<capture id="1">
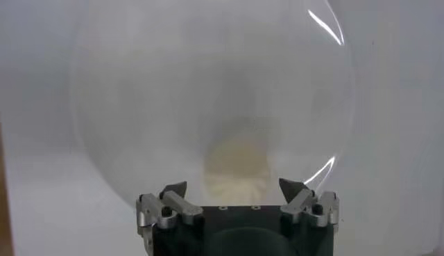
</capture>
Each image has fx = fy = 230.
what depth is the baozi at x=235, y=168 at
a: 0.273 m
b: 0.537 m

a: 0.273 m

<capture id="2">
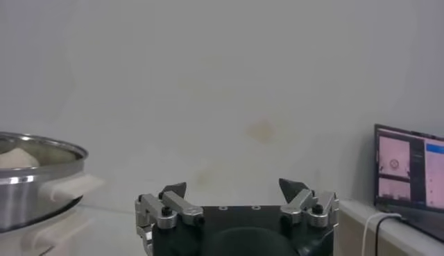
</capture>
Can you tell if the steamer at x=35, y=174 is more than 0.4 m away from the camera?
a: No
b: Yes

a: No

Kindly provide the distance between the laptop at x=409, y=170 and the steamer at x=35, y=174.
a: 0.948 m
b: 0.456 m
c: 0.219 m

a: 0.948 m

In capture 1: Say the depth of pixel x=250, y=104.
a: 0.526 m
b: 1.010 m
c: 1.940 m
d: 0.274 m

d: 0.274 m

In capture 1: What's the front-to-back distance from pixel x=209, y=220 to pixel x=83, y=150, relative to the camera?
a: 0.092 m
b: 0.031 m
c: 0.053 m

a: 0.092 m

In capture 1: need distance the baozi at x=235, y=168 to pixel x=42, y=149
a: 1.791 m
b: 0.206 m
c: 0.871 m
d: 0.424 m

b: 0.206 m

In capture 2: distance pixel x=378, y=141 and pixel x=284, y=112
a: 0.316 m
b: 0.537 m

a: 0.316 m

